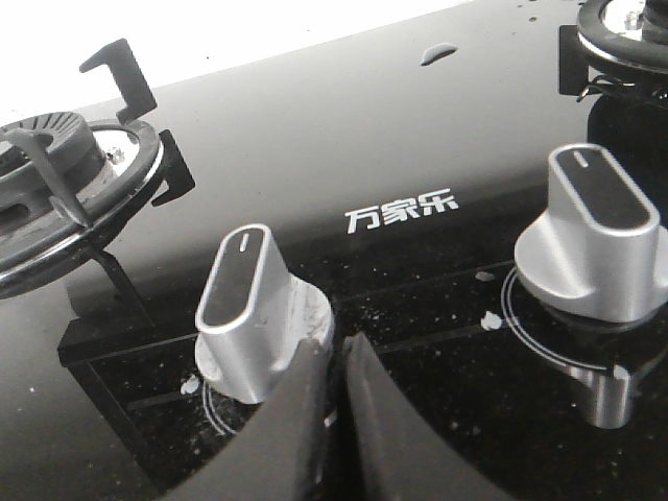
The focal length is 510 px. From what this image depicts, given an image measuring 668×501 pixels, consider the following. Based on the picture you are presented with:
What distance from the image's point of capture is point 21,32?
513 mm

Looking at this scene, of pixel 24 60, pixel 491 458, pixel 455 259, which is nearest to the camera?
pixel 491 458

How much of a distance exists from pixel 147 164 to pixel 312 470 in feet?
0.92

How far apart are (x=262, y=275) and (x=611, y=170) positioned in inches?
3.89

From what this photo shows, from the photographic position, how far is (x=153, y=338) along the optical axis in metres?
0.20

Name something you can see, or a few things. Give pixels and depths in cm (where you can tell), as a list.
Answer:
- silver control knob (252, 311): 13.3 cm
- black glass cooktop (344, 137)

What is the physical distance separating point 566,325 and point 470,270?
3.8 centimetres

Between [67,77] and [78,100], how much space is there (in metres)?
0.03

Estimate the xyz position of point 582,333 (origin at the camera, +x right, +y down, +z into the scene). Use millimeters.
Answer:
(71, 30, 149)

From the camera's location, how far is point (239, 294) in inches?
5.45

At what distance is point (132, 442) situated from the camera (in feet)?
0.53

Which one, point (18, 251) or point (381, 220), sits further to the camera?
point (18, 251)

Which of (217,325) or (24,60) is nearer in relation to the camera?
(217,325)

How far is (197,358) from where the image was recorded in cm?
15.4

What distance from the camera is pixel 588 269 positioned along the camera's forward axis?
13.4 centimetres

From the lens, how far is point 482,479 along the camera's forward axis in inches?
2.62

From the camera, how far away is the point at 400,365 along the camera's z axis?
6.17 inches

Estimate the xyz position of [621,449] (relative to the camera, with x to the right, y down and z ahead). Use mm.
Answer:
(67, 51, 121)
